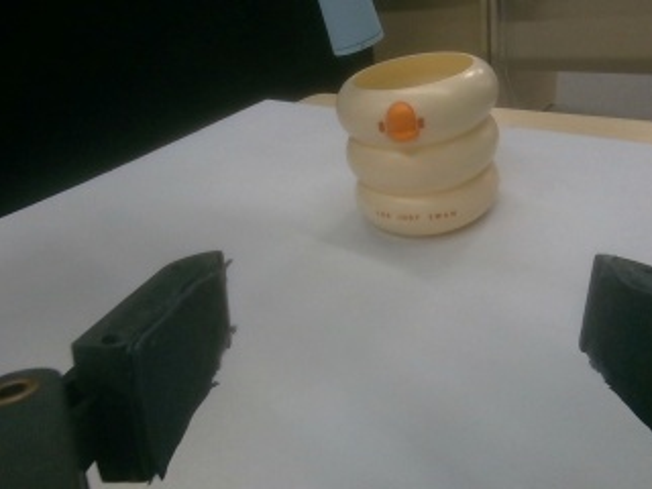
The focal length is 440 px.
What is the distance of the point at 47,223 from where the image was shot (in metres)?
0.460

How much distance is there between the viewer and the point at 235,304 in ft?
0.945

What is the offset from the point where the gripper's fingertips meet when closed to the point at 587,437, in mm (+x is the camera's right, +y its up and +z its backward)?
(85, -70, -54)

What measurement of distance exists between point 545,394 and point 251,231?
0.805 feet

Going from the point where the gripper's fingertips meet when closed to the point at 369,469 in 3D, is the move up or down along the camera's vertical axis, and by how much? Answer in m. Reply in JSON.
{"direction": "down", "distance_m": 0.085}

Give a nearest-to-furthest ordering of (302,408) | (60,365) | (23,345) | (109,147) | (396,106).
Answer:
(302,408) → (396,106) → (60,365) → (23,345) → (109,147)

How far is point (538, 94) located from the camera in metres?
1.817

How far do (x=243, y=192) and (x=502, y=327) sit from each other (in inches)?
10.93

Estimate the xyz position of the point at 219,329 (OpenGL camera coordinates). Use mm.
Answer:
(-21, -16, -88)

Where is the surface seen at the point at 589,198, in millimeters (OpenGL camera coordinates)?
(182, 32, -290)

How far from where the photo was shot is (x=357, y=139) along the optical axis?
0.283 m

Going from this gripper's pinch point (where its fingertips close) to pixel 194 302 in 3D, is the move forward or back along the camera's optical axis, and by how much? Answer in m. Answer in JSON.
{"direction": "back", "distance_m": 0.032}

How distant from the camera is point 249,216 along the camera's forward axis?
1.247 ft

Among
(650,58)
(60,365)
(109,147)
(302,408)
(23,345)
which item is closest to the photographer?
(302,408)

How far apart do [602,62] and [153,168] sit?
148.3cm

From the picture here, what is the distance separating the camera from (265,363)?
0.785 ft

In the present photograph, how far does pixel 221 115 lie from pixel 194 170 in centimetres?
29.1

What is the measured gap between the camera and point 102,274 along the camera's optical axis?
0.357m

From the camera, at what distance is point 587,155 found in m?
0.336

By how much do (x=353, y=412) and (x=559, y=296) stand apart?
125mm

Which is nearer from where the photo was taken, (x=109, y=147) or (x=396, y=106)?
(x=396, y=106)

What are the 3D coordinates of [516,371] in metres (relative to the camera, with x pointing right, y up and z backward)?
(0.088, -0.059, -0.197)

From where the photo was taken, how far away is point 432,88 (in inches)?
9.60

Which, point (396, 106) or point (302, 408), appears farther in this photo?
point (396, 106)

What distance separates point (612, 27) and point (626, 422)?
1565 millimetres

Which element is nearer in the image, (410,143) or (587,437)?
(587,437)

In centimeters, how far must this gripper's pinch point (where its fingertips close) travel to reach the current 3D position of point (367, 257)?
18.4
